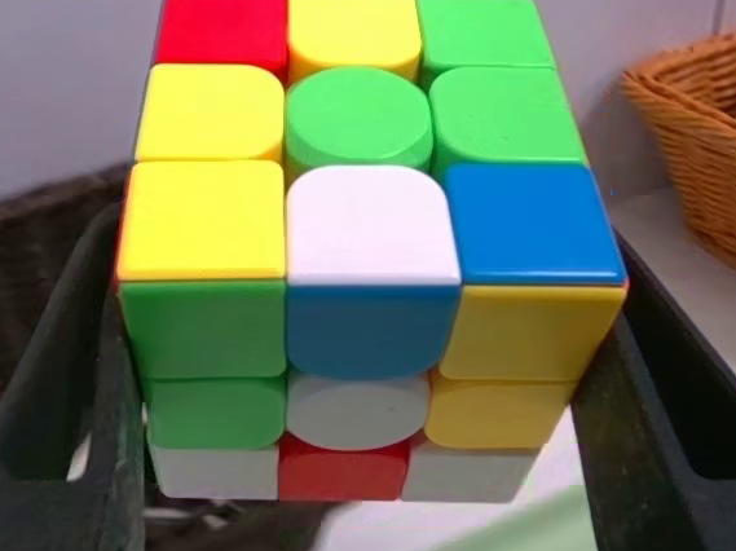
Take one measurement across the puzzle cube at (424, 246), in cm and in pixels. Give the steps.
Actual size ~ 5.5 cm
Opposite edges: (119, 243), (616, 248)
Apparent size = sqrt((616 - 119)**2 + (248 - 243)**2) = 497 px
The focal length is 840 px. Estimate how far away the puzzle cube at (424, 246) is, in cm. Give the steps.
Depth = focal length * actual size / apparent size = 840 * 5.5 / 497 = 9.3 cm
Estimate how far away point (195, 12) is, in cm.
12.1
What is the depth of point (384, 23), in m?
0.12
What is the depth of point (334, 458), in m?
0.12
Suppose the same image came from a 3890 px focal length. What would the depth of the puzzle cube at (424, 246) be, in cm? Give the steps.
Depth = focal length * actual size / apparent size = 3890 * 5.5 / 497 = 43.0 cm
